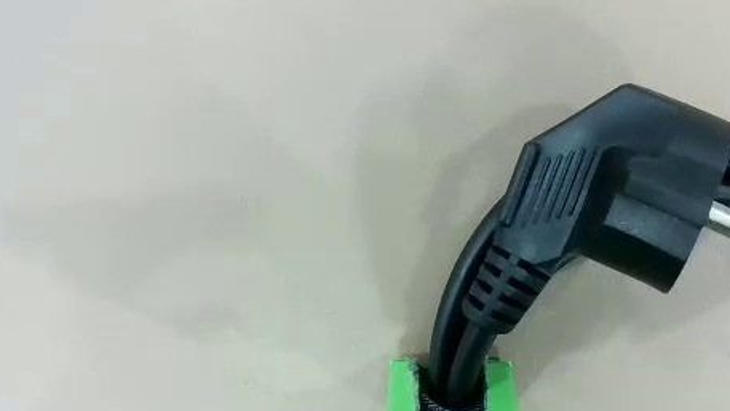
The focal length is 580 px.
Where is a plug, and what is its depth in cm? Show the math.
Pixel: (614, 189)
Endpoints: (584, 108), (627, 274)
Apparent size = √((627 − 584)² + (274 − 108)²) = 171 px
True size ≈ 3.6 cm
Depth = focal length × true size ÷ apparent size = 580 × 3.6 ÷ 171 = 12.2 cm
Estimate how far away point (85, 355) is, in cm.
16.4
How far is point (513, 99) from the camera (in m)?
0.128
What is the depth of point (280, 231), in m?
0.144
